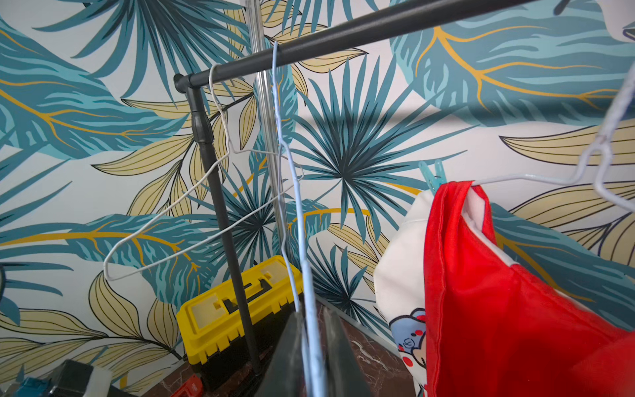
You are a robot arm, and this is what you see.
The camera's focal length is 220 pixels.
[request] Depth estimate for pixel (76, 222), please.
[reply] 49.2 centimetres
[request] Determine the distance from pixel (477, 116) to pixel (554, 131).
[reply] 10.5 centimetres
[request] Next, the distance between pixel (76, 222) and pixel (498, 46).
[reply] 88.1 centimetres
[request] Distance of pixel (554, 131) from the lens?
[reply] 34.4 centimetres
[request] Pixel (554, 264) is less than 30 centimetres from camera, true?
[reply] nope
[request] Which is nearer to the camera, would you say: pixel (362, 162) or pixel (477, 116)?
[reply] pixel (477, 116)
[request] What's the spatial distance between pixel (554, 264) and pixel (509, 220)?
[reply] 9.1 centimetres
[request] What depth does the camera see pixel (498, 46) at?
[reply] 36.2 centimetres
